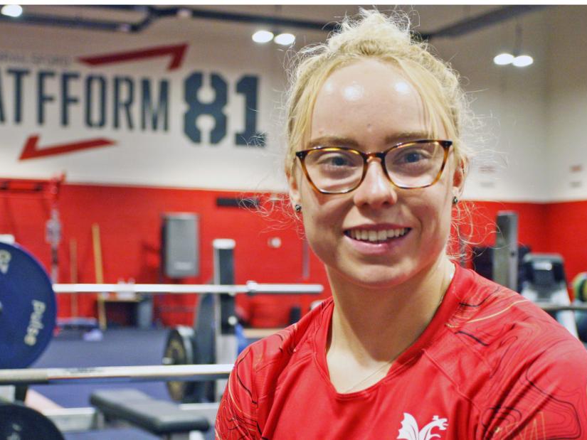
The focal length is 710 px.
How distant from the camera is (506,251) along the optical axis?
3.09 meters

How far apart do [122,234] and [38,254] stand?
3.84 feet

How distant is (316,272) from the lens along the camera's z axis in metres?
10.8

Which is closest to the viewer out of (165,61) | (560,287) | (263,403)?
(263,403)

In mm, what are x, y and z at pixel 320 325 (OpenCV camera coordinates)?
(45, 174, 1178)

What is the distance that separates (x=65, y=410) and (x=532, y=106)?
10168 millimetres

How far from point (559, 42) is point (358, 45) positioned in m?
11.8

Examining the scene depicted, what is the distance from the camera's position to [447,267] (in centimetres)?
110

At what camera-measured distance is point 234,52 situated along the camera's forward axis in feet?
35.2

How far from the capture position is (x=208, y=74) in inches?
415

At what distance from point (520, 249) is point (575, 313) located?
184 cm

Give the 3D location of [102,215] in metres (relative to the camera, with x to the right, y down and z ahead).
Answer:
(-2.69, -0.06, 9.93)

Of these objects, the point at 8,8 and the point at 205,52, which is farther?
the point at 205,52

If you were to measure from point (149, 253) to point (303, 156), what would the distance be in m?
9.44

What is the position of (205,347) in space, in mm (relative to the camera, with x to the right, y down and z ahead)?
(-582, 844, 4676)

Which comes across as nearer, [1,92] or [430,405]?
[430,405]

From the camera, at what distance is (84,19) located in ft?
32.3

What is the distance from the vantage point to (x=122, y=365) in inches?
255

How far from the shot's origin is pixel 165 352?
490 centimetres

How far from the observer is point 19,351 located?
9.87ft

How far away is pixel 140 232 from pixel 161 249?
0.48m

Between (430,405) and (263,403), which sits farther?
(263,403)

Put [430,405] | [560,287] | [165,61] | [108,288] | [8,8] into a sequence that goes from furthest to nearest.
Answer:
[165,61] → [8,8] → [560,287] → [108,288] → [430,405]
